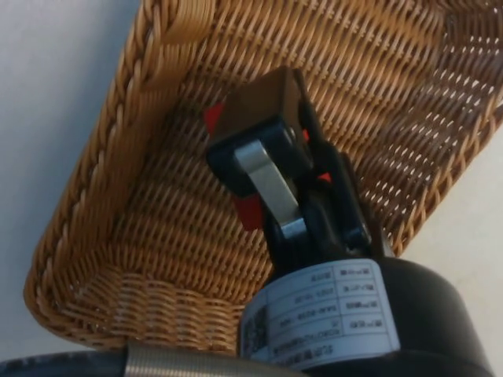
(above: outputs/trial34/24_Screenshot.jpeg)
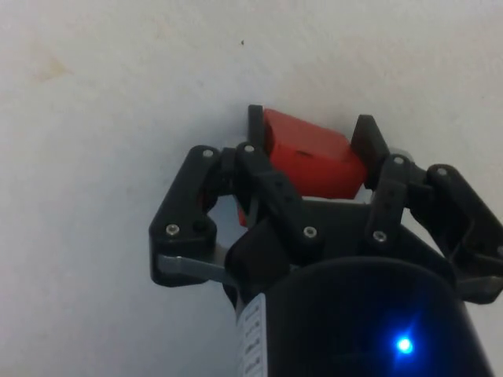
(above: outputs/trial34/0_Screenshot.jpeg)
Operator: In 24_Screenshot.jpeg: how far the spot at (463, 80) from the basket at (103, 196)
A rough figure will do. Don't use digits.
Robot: Twenty-one centimetres.
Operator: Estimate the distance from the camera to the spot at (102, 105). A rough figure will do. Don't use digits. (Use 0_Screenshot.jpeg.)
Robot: Twenty-six centimetres.
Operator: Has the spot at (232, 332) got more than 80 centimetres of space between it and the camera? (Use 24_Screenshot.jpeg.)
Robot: No.
